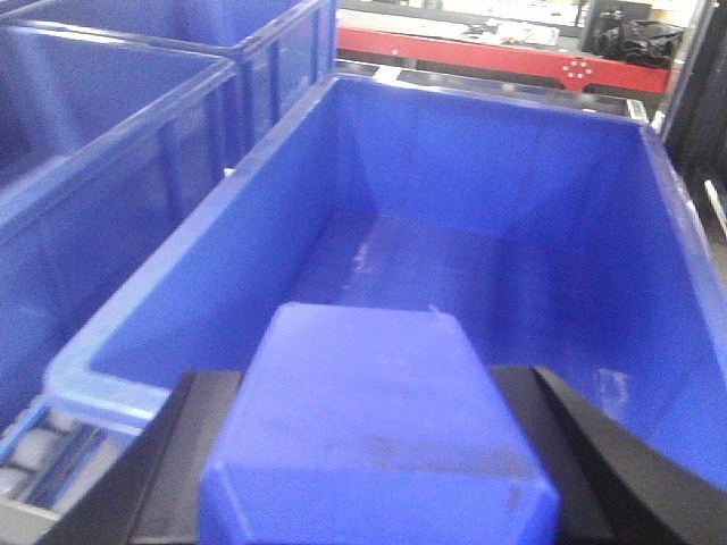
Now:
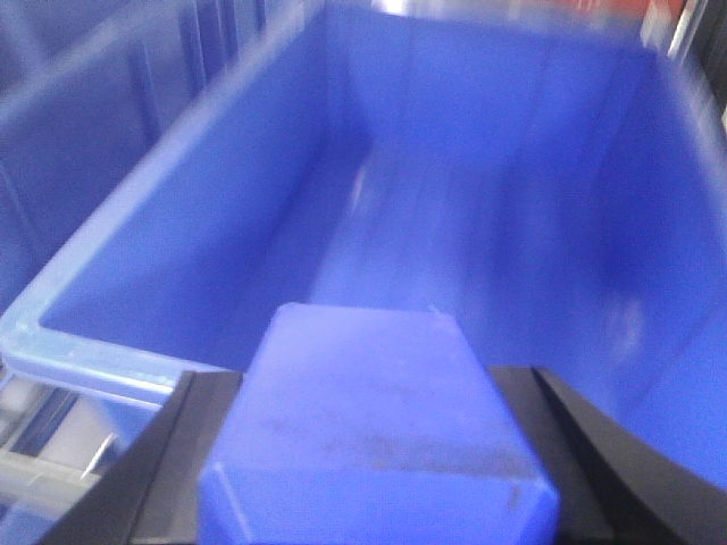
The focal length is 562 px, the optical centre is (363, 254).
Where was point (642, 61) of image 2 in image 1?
[626, 137]
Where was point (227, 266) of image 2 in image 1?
[244, 323]
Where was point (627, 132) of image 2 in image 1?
[614, 204]
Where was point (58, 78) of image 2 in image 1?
[100, 152]
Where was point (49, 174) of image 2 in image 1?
[84, 236]
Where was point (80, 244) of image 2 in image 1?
[121, 299]
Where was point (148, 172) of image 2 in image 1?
[182, 235]
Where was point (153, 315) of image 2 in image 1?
[179, 366]
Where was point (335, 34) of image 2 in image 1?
[346, 114]
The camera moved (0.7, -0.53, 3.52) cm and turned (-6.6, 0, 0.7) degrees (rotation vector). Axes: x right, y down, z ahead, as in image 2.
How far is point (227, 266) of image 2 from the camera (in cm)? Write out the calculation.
Match in image 1: (244, 323)
Lens distortion: small
With the camera's turn undone = (244, 323) rotated by (6.6, 0, -0.7) degrees = (245, 259)
Shift in x = 245 - 227 = 18 px
Pixels from centre = 245 - 363 = -118 px
Depth = (focal length * move right - pixels from centre * move ahead) / shift = (562 * 0.7 - (-118) * 3.52) / 18 = (393.4 - (-415.36)) / 18 = 808.76 / 18 = 44.9 cm
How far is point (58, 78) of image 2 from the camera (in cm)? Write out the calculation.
Match in image 1: (100, 152)
Lens distortion: small
With the camera's turn undone = (100, 152) rotated by (6.6, 0, -0.7) degrees = (91, 87)
Shift in x = 91 - 58 = 33 px
Pixels from centre = 91 - 363 = -272 px
Depth = (focal length * move right - pixels from centre * move ahead) / shift = (562 * 0.7 - (-272) * 3.52) / 33 = (393.4 - (-957.44)) / 33 = 1350.84 / 33 = 40.9 cm
